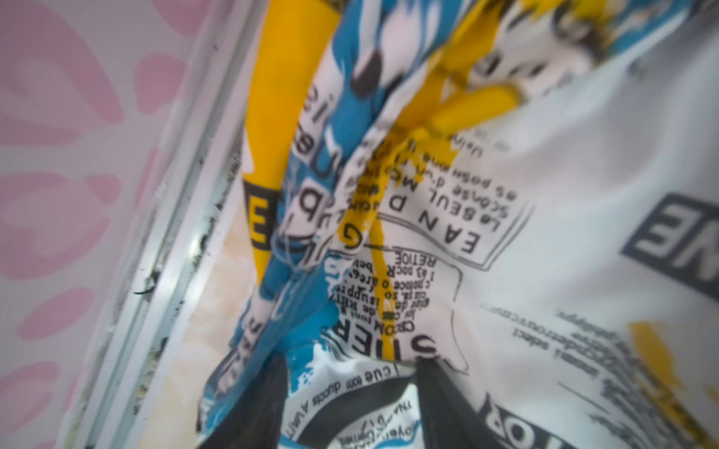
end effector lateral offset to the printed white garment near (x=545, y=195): 2.0 inches right
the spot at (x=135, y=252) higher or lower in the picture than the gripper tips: higher
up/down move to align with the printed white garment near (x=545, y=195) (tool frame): 2.6 inches up
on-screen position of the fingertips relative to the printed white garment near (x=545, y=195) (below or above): below
